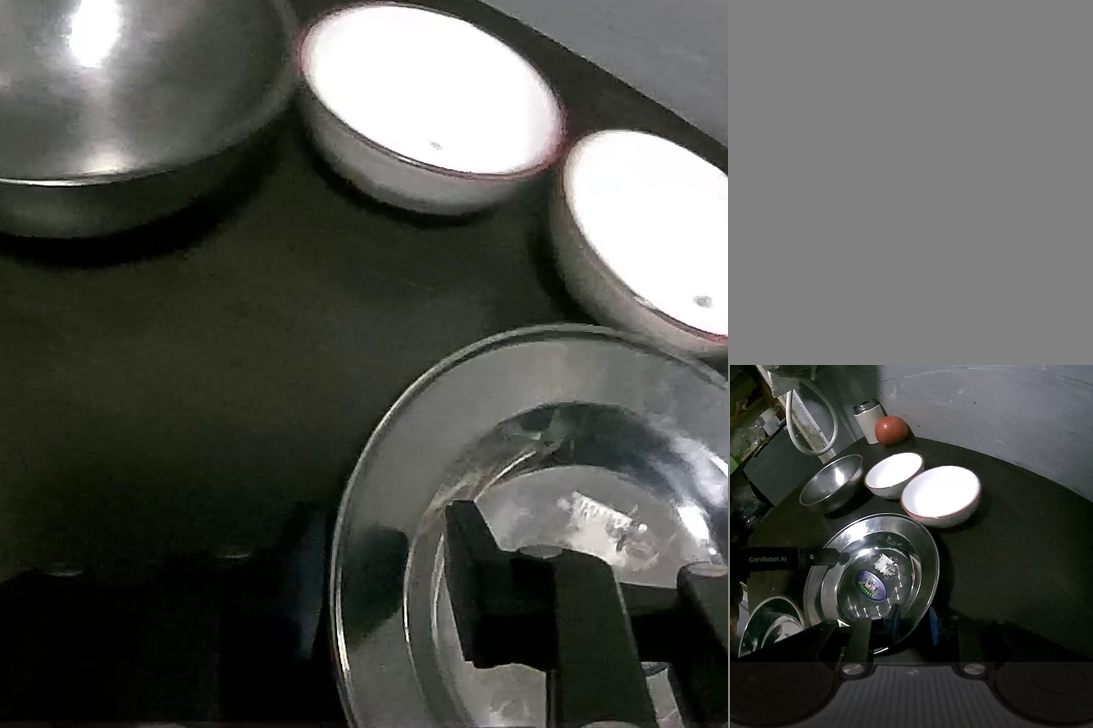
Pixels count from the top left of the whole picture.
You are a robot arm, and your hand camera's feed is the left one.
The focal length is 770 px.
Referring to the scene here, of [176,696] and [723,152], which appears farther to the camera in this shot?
[723,152]

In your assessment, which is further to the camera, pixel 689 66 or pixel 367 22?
pixel 689 66

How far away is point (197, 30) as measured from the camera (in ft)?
0.75

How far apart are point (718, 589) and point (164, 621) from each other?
71mm

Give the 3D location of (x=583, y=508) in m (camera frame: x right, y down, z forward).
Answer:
(0.058, 0.039, 0.198)

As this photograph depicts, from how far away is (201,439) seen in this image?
0.653 ft

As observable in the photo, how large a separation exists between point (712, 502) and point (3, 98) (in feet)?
0.81

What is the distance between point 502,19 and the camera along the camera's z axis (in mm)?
348

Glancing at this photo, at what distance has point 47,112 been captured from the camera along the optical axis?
22.5cm

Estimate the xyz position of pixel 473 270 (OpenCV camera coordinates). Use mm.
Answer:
(36, -31, 253)

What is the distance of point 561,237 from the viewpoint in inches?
9.15

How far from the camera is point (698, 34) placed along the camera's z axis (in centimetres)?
31.4

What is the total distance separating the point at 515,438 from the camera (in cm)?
19.6

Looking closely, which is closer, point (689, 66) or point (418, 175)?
point (418, 175)

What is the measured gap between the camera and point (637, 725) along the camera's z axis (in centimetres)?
6.2

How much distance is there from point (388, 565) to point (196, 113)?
14.8 centimetres

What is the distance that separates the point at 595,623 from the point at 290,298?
0.16 meters
